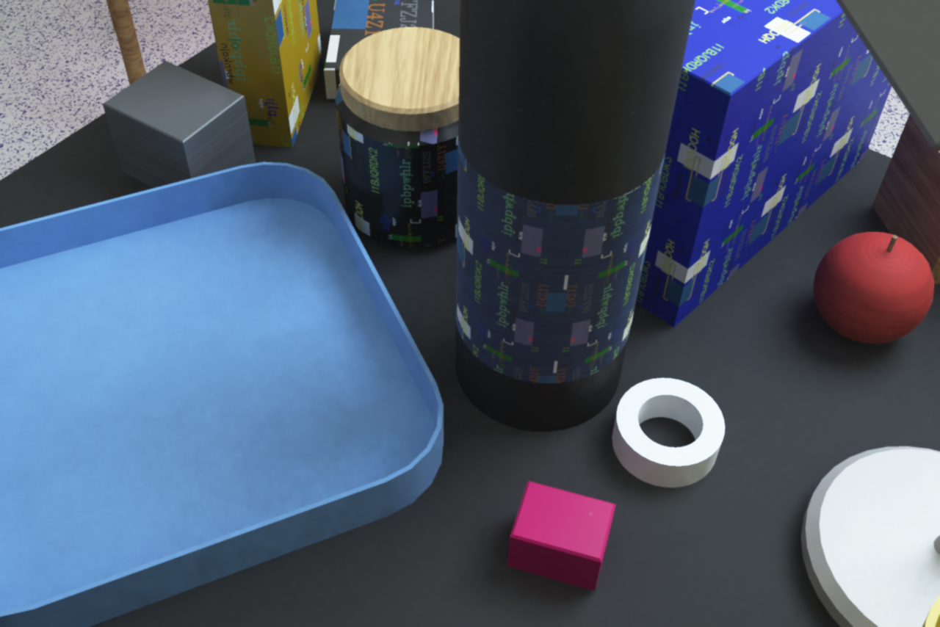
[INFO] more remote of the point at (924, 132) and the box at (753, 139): the box at (753, 139)
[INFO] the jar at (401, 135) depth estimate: 56.0 cm
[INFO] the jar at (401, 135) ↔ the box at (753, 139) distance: 17.9 cm
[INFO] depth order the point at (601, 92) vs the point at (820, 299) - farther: the point at (820, 299)
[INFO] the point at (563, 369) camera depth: 50.3 cm
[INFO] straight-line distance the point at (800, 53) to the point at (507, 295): 18.4 cm
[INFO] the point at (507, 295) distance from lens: 47.1 cm
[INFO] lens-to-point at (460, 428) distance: 54.0 cm
